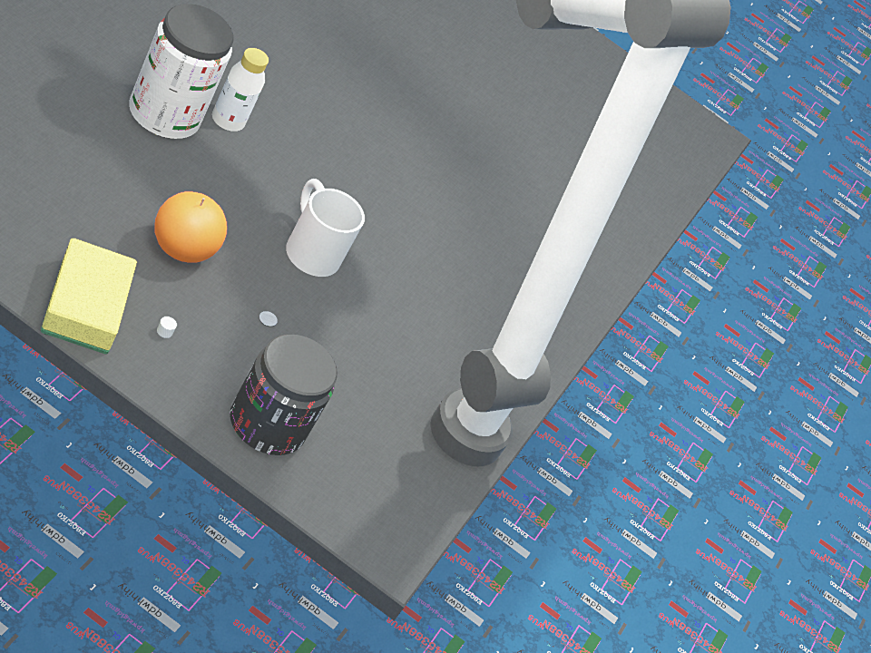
- Let me know the depth of the sponge at (x=89, y=297). (Unit: centimeters) Spell it out.
- One hundred ninety-one centimetres.
- From where this photo was taken, how far away is the cap at (x=166, y=327)? (Unit: centimeters) Spell it out.
- One hundred ninety-six centimetres.
- Can you tell how far the bottle at (x=240, y=91) is from the camera? (Unit: centimeters) Spell it out.
- Two hundred eighteen centimetres.
- Camera-to-mug at (x=324, y=229) range? (Unit: centimeters) Spell it out.
- Two hundred seven centimetres.
- Distance of the point at (x=747, y=371) from the lens? (Unit: centimeters) Spell it out.
- Three hundred seventy-nine centimetres.
- How far away from the viewer does the point at (x=435, y=321) sit? (Unit: centimeters) Spell it out.
- Two hundred fifteen centimetres.
- is the point at (x=288, y=352) more distant from the lens than the point at (x=646, y=164)
Reply YES or NO.
- NO.
- Pick the farther one: the point at (x=327, y=393) or the point at (x=259, y=208).
- The point at (x=259, y=208).
